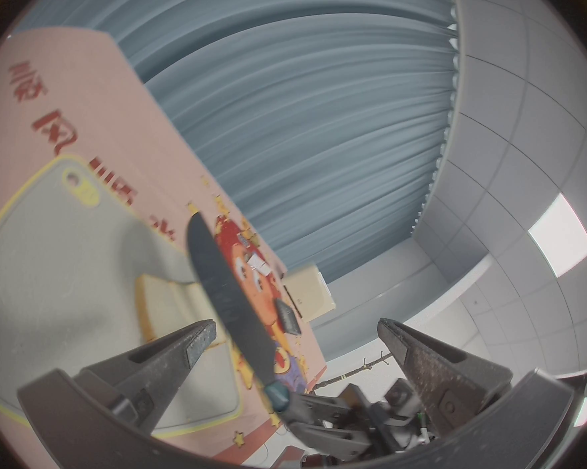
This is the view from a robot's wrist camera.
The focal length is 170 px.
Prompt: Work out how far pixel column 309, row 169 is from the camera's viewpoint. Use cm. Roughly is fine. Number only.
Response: 119

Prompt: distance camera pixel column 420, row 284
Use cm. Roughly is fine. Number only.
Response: 250

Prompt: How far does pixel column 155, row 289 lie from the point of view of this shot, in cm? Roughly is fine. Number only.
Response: 12

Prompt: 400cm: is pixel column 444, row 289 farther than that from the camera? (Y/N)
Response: N

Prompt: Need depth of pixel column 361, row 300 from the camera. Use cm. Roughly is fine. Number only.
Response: 268

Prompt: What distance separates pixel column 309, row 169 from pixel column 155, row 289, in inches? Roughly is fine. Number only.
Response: 48

